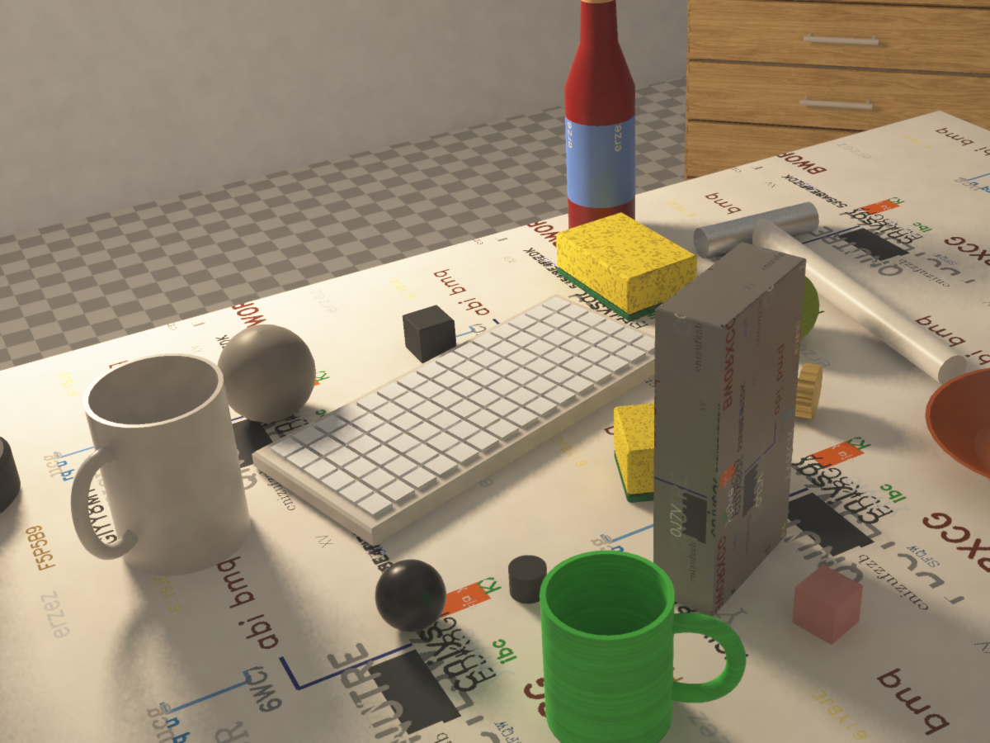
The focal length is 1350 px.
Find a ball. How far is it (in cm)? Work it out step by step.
Pixel: (410, 595)
Edges: (385, 620), (436, 570)
Apparent size = √((436 − 385)² + (620 − 570)²) = 71 px
True size ≈ 4.0 cm
Depth = focal length × true size ÷ apparent size = 1350 × 4.0 ÷ 71 = 76.1 cm
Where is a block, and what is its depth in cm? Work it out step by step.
Pixel: (429, 333)
Edges: (405, 341), (454, 326)
Apparent size = √((454 − 405)² + (341 − 326)²) = 51 px
True size ≈ 4.1 cm
Depth = focal length × true size ÷ apparent size = 1350 × 4.1 ÷ 51 = 108.5 cm
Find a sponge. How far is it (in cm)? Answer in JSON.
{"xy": [624, 264], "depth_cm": 107.6}
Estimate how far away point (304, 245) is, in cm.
304.9
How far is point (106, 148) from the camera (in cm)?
319.6
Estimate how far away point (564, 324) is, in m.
1.045
